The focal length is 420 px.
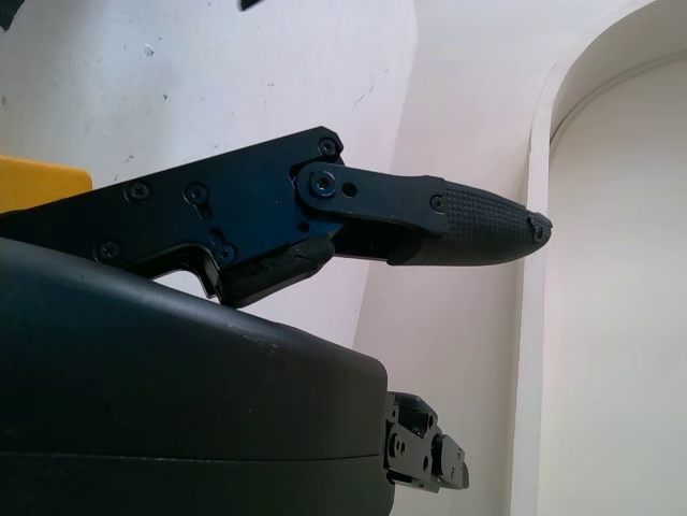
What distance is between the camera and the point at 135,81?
243mm

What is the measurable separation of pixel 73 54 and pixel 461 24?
937 mm

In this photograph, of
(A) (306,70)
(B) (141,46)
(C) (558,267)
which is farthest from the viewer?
(C) (558,267)

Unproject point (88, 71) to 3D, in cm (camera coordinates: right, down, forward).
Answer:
(-13.6, -9.6, 21.5)

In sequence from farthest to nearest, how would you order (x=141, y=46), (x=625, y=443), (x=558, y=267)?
(x=558, y=267), (x=625, y=443), (x=141, y=46)

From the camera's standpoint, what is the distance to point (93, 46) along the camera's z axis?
0.711 ft

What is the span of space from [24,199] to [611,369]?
0.78m

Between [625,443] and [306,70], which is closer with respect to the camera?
[306,70]

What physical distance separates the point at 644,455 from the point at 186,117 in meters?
0.74

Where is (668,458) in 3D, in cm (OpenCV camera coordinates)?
(45.8, 28.9, 60.7)

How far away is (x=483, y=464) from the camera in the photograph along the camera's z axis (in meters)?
0.64

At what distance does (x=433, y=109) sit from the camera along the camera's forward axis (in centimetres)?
87.2

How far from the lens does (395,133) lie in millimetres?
805

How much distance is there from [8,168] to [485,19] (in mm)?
1044

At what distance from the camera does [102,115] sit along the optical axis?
22.6 centimetres

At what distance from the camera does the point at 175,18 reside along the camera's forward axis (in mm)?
266

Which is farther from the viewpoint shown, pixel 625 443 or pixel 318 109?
pixel 625 443

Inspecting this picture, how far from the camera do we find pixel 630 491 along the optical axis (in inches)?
23.68

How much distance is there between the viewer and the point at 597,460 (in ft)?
2.06

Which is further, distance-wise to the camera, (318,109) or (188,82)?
(318,109)

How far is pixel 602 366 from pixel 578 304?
10.8cm

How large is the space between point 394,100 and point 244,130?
491mm

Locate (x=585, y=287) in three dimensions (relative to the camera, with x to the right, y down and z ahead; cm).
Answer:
(41.2, 5.0, 74.1)
